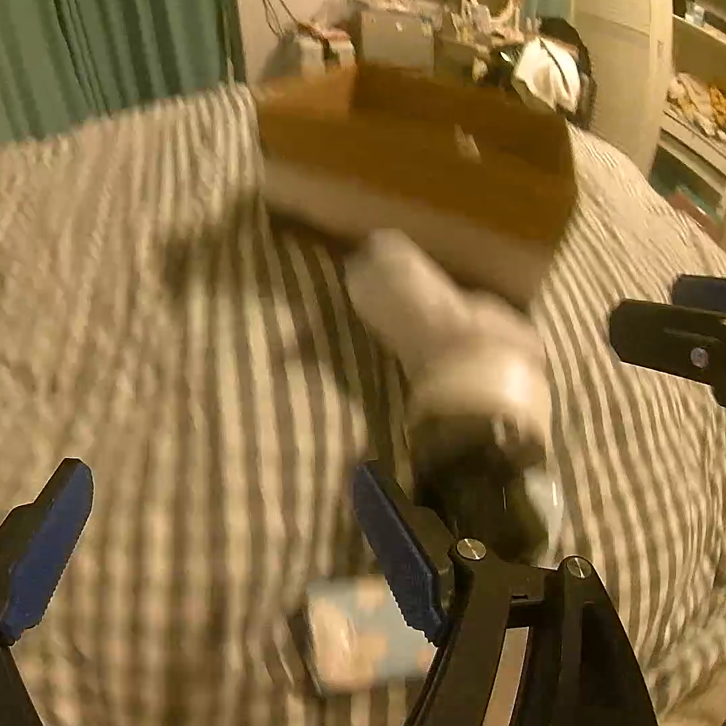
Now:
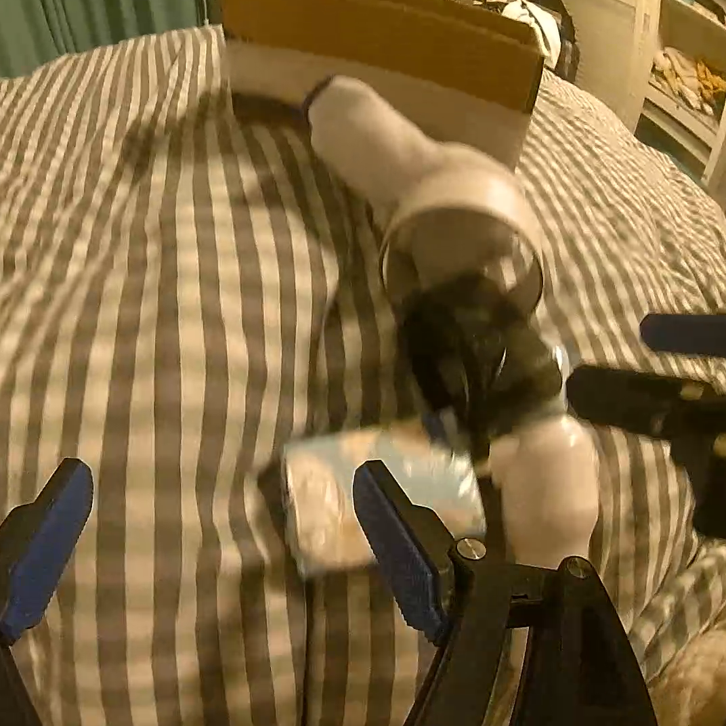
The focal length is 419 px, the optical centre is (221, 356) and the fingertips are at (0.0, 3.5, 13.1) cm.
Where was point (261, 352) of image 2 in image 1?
[292, 522]
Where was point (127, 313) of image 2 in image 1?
[178, 486]
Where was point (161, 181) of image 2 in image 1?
[200, 319]
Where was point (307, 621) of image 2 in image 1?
[320, 719]
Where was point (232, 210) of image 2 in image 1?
[271, 371]
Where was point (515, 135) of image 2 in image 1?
[540, 265]
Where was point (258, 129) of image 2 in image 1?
[290, 243]
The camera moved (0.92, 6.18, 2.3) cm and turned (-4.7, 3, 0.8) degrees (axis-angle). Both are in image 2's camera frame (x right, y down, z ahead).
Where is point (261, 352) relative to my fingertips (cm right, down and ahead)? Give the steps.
Match in image 1: (292, 522)
Lens distortion: too large to triangulate
Depth by eye: about 16.5 cm
Right of the camera = (x - centre x) * depth / focal length = (261 - 221) * 16.5 / 419 = 1.6 cm
Down from the camera = (y - centre y) * depth / focal length = (352 - 356) * 16.5 / 419 = -0.2 cm
Offset = (right, down, depth) - fingertips = (1.6, -0.2, 16.5) - (0.0, 3.5, 13.1) = (1.6, -3.7, 3.4) cm
Between the fingers? no
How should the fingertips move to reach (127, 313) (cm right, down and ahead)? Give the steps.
Match in image 1: (178, 486)
Lens distortion: small
Corrected for the turn = (178, 486) rotated by (4.7, -3, -0.8) degrees = (158, 451)
Disparity in y = 451 - 313 = 138 px
Pixels from centre = 451 - 356 = 95 px
Depth = (focal length * move down - pixels from centre * move ahead) / disparity = (419 * 6.18 - 95 * 2.3) / 138 = (2589.42 - 218.5) / 138 = 2370.92 / 138 = 17.2 cm
Right of the camera = (x - centre x) * depth / focal length = (127 - 221) * 17.2 / 419 = -3.9 cm
Down from the camera = (y - centre y) * depth / focal length = (313 - 356) * 17.2 / 419 = -1.8 cm
Offset = (right, down, depth) - fingertips = (-3.9, -1.8, 17.2) - (0.0, 3.5, 13.1) = (-3.9, -5.3, 4.1) cm
Between the fingers? no
